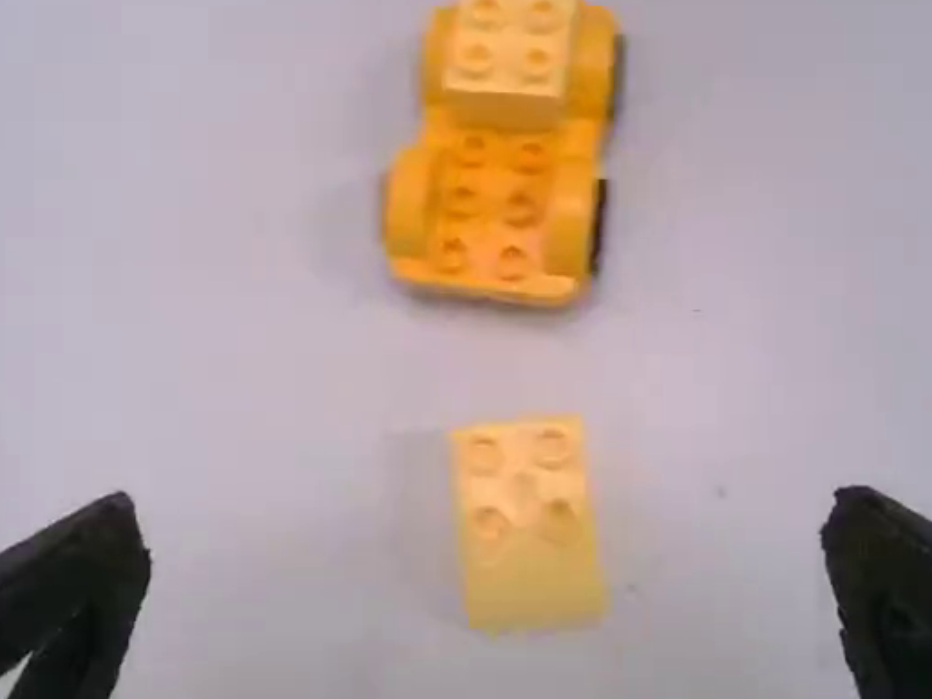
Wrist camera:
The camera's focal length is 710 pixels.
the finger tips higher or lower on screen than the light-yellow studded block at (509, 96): lower
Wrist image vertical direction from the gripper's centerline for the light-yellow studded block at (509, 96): up
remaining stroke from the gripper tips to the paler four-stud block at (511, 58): 4.8 inches
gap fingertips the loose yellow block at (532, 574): 2.9 inches
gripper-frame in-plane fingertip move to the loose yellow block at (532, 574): 0.4 inches right, 2.3 inches down
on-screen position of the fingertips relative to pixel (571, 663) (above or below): above
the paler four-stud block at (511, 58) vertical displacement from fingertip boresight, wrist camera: 1.6 inches up
